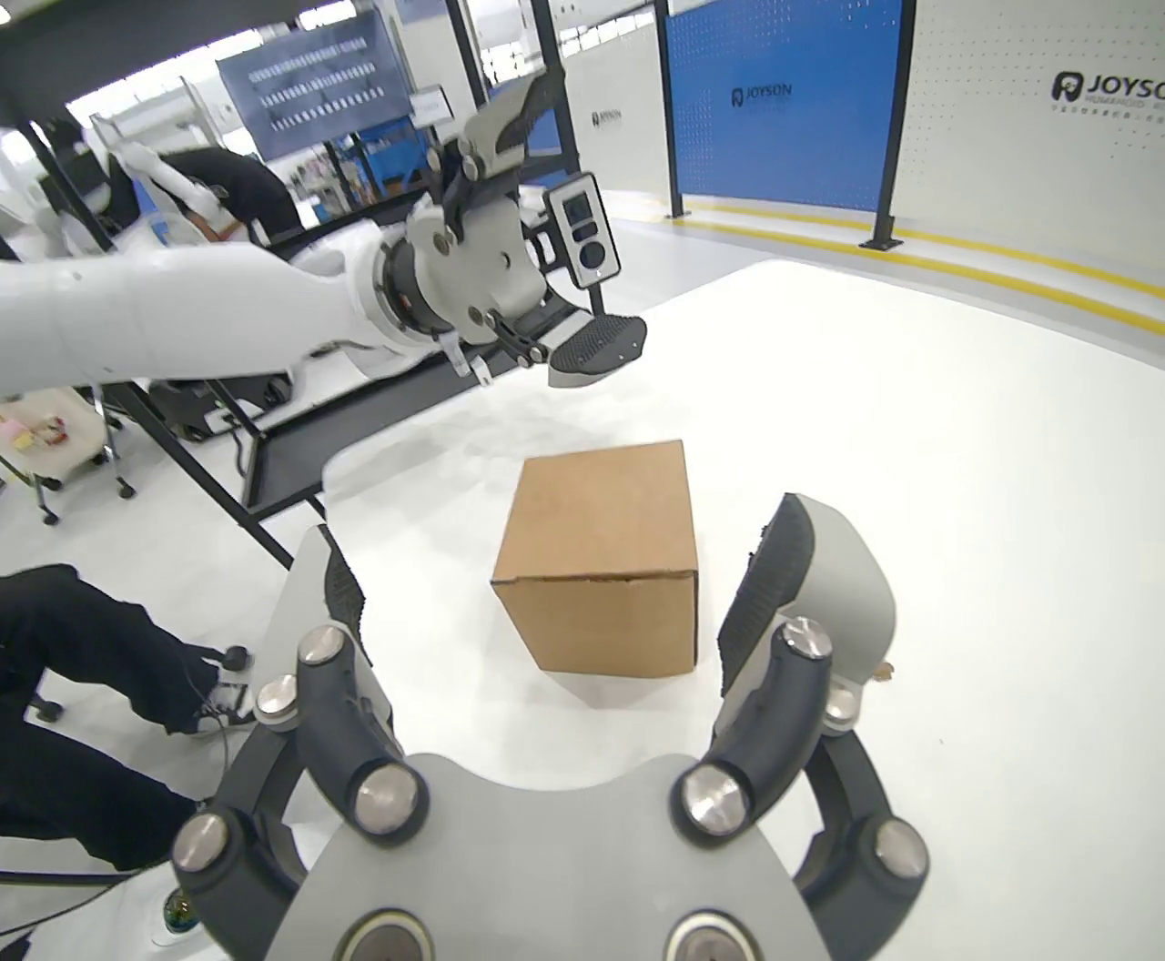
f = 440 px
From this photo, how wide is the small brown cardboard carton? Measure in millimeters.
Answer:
79 mm.
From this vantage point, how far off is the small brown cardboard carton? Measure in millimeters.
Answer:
169 mm.
